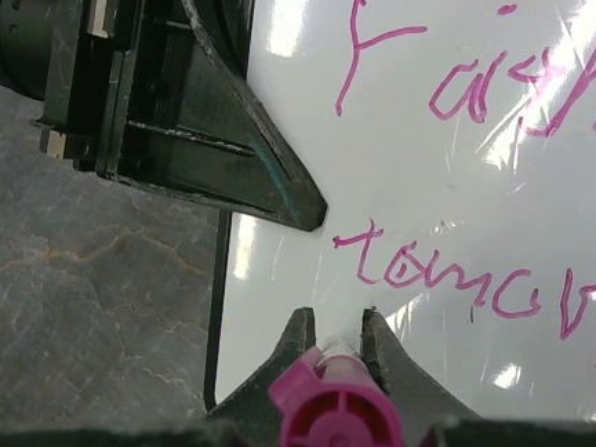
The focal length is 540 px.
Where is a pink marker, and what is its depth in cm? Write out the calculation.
Pixel: (341, 444)
Edges: (280, 439), (399, 418)
Size in the image = sqrt((399 - 280)**2 + (439 - 418)**2) = 121 px
Physical size ~ 1.4 cm
Distance from the camera = focal length * physical size / size in the image = 540 * 1.4 / 121 = 6.2 cm
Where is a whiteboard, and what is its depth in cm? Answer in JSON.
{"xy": [542, 148], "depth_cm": 18.0}
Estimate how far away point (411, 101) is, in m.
0.19
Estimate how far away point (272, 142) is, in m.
0.21
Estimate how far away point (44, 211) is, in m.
0.41
